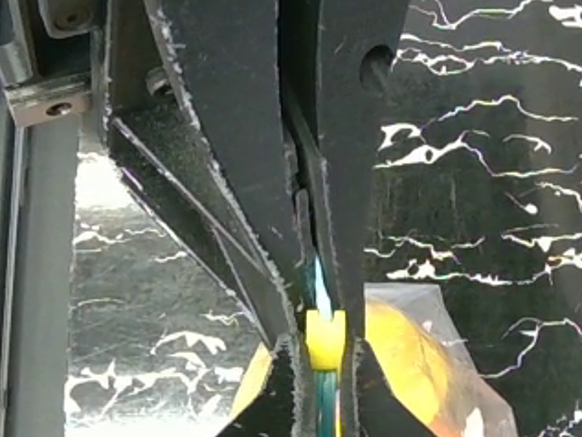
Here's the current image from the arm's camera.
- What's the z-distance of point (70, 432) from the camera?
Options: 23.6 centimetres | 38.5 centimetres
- 38.5 centimetres
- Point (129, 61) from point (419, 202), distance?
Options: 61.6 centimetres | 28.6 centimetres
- 28.6 centimetres
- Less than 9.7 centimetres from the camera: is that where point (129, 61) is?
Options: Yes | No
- No
